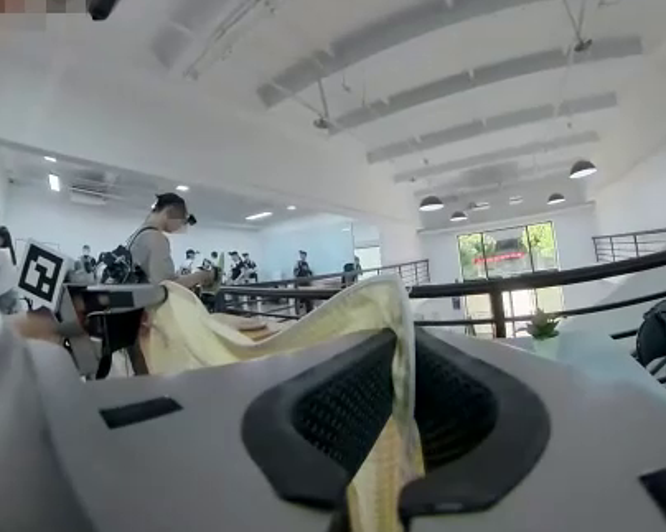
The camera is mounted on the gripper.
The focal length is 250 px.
Query: Depth-wise, the surface at (337, 27) or the surface at (424, 101): which comes first?
Result: That's the surface at (337, 27).
Query: Between the surface at (576, 201) and the surface at (594, 135), which is at greater depth?
Result: My answer is the surface at (576, 201).
Query: what is distance of the surface at (493, 233) to the camera
(Unit: m)
Result: Looks like 5.58 metres.
Query: How far is the surface at (622, 60) from me, looking through this camera (m)?
Result: 1.17 metres.
Query: Determine the distance from the surface at (424, 101) to the surface at (622, 60). (Unit: m)
Result: Best guess: 3.37 metres.
